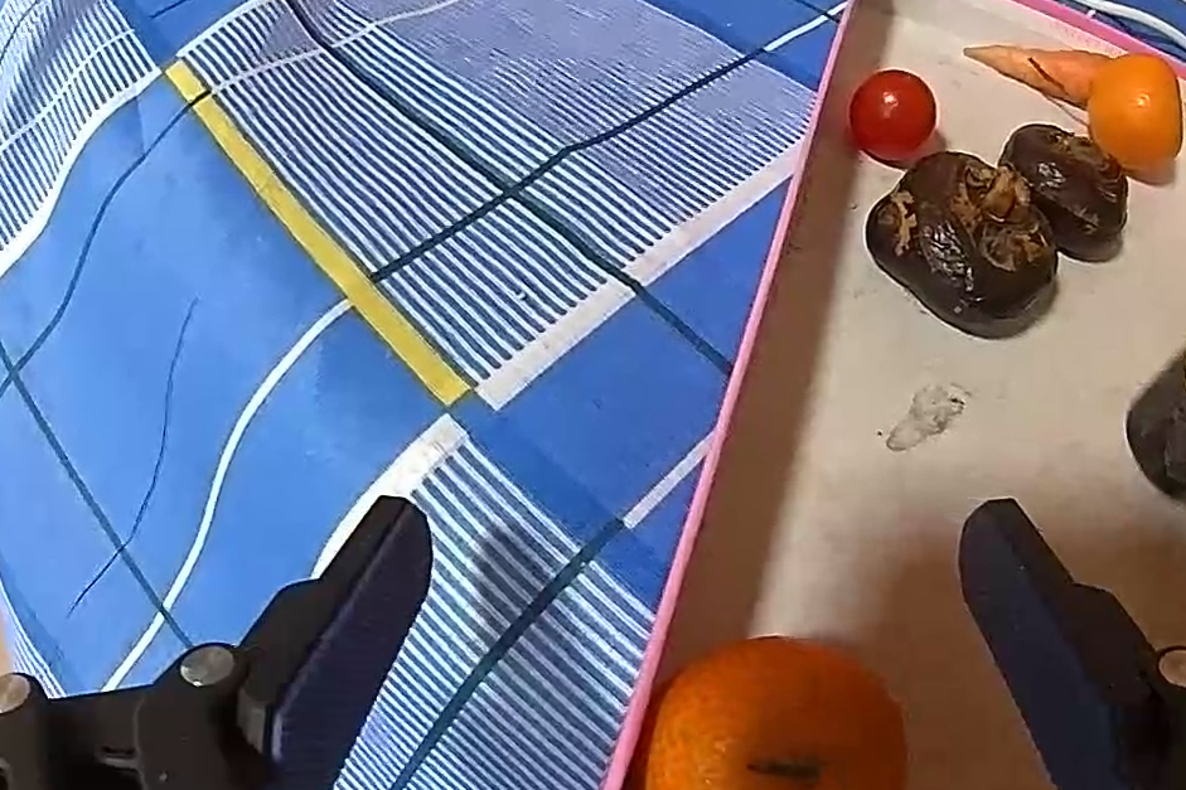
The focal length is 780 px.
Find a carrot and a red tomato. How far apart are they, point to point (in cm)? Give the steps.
Carrot: pixel (1066, 74), depth ≈ 25.8 cm
Red tomato: pixel (891, 115), depth ≈ 20.9 cm
Offset in the image plane ≈ 8.9 cm
Depth offset = 25.8 − 20.9 = 4.9 cm
Straight-line distance = √(offset in the image plane² + depth offset²) = √(8.9² + 4.9²) = 10.2 cm
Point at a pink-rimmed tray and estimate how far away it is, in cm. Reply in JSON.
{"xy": [822, 529], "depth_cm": 14.4}
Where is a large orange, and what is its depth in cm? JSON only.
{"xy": [773, 764], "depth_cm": 8.2}
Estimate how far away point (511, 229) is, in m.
0.182
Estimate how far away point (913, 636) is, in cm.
13.2
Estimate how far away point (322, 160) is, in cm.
18.6
